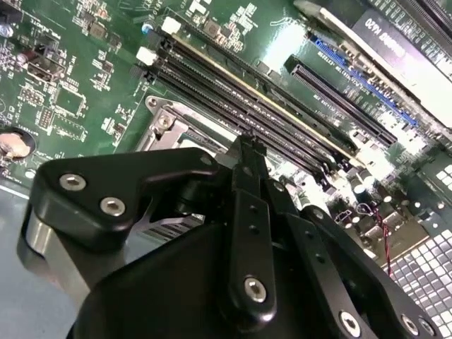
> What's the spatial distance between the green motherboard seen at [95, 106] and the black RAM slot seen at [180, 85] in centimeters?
5.9 centimeters.
